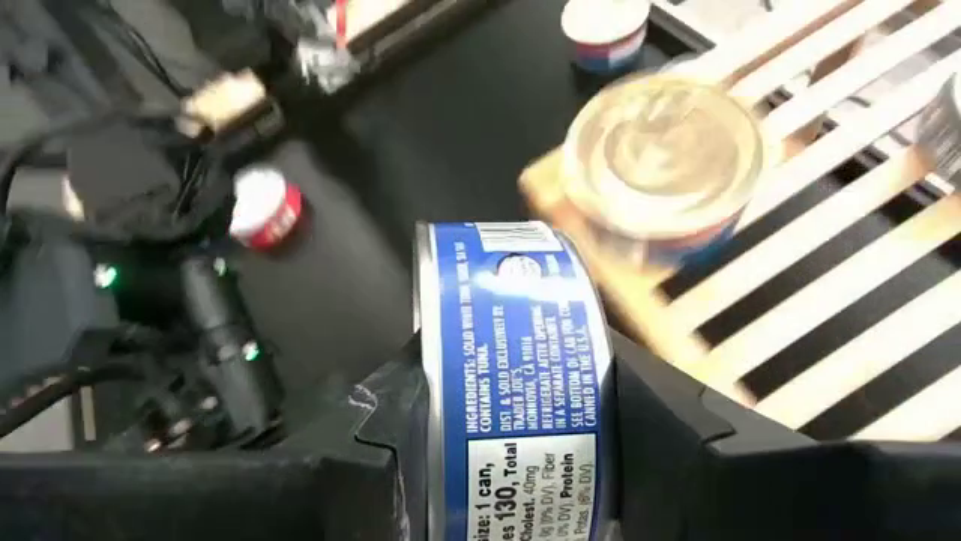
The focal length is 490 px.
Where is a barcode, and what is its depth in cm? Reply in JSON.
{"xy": [505, 235], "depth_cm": 10.3}
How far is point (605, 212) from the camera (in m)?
0.21
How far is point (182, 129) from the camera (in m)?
0.30
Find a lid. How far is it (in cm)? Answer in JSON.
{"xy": [598, 21], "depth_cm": 48.9}
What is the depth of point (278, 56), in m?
0.55
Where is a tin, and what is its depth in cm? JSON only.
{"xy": [665, 142], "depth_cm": 21.7}
